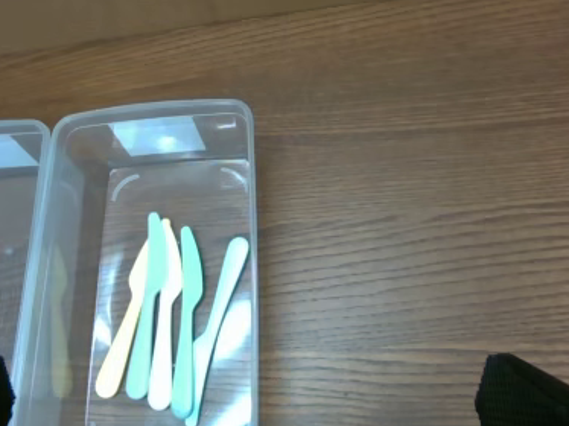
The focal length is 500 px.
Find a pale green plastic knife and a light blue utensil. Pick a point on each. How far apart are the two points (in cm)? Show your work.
Pale green plastic knife: at (139, 368), depth: about 45.5 cm
Light blue utensil: at (236, 254), depth: about 47.3 cm
Offset across the image: about 13.7 cm
Depth offset = 47.3 - 45.5 = 1.8 cm
Distance = sqrt(offset across the image^2 + depth offset^2) = sqrt(13.7^2 + 1.8^2) = 13.8 cm
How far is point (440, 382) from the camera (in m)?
0.410
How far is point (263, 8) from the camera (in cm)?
56.9
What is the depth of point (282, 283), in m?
0.463
